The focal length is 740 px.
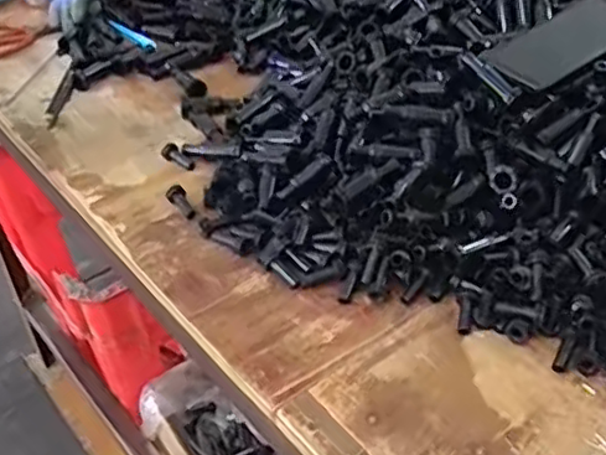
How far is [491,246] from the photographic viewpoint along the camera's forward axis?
23.32 inches

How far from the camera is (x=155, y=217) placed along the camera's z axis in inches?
26.89

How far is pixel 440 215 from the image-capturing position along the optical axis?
2.034ft

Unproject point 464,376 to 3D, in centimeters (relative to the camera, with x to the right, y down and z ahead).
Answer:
(11.6, 10.7, 53.3)

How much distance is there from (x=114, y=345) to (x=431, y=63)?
1.973 feet

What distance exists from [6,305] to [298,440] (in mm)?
1195

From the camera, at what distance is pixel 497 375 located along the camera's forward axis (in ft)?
1.742

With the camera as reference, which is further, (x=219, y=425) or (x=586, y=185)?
(x=219, y=425)

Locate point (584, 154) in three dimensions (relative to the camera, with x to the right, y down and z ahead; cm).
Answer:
(23.7, -6.2, 62.2)

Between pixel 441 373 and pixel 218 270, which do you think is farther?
pixel 218 270

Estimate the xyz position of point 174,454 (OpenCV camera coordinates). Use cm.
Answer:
(-19.3, 34.0, 111.3)

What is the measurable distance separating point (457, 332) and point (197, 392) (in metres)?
0.691

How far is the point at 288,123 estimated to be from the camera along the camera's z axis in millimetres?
731

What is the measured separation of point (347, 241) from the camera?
623 mm

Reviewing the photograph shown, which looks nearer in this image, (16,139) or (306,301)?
(306,301)

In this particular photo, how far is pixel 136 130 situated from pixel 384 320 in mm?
368

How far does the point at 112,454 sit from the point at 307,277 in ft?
2.811

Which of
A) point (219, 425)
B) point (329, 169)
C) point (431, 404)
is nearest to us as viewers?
point (431, 404)

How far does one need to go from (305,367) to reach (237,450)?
61.3 centimetres

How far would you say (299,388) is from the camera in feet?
1.745

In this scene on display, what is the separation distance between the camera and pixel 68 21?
0.961 m

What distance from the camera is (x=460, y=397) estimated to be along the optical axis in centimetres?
51.9

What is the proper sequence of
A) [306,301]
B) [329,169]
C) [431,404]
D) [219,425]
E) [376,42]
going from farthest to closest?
[219,425] > [376,42] > [329,169] > [306,301] > [431,404]
